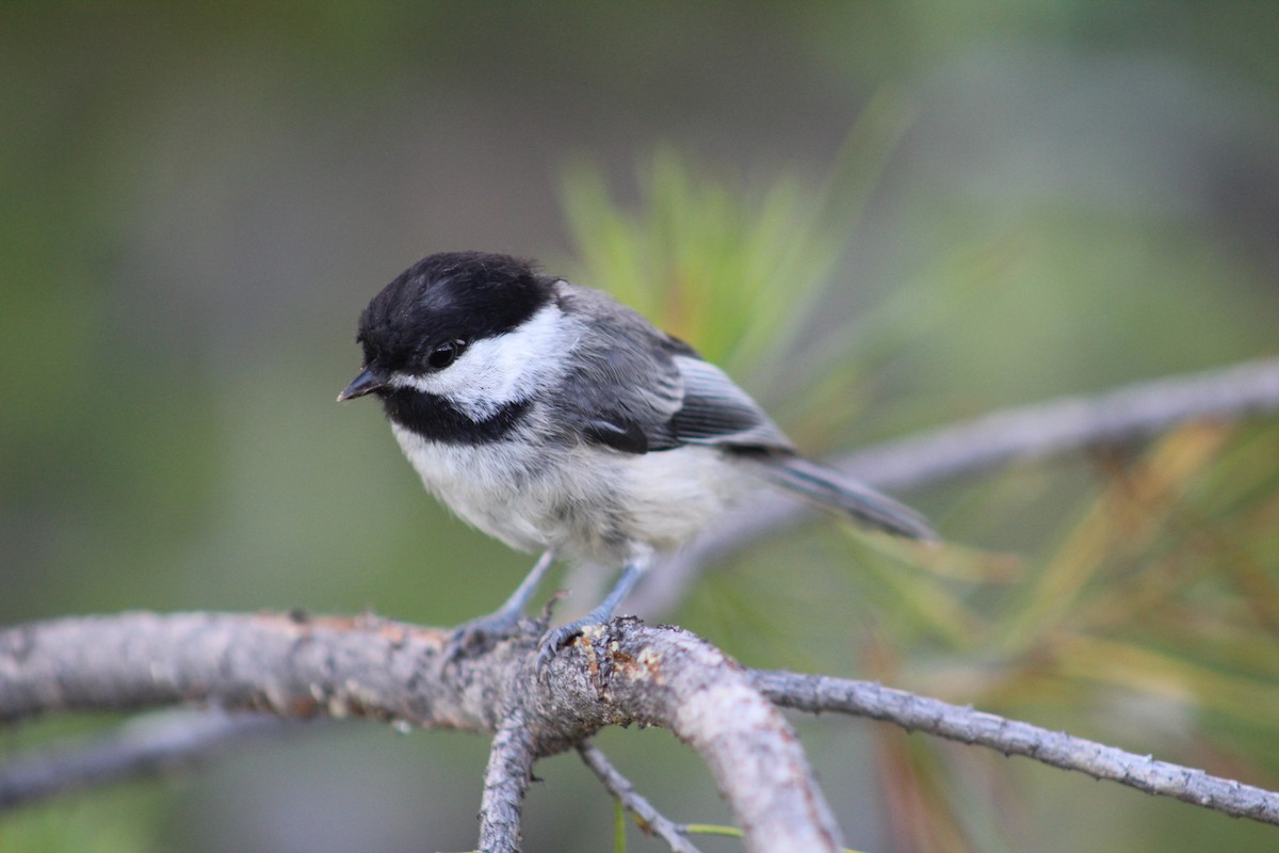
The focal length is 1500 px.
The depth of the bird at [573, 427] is 270 mm.
